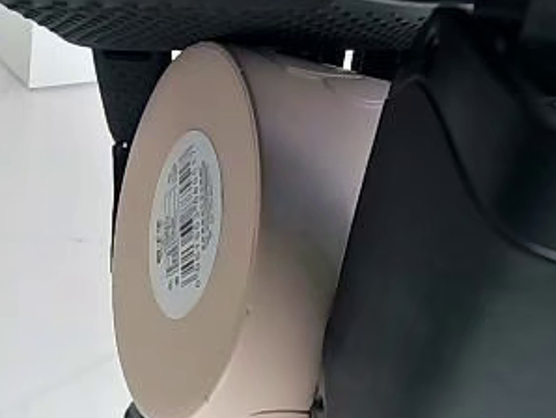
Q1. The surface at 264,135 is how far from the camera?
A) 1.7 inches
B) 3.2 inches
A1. B)

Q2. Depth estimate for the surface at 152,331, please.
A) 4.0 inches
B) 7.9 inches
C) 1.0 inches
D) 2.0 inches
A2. A)

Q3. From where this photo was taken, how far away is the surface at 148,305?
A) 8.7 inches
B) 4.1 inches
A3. B)

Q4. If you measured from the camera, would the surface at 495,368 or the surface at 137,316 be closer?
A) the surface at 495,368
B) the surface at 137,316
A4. A)

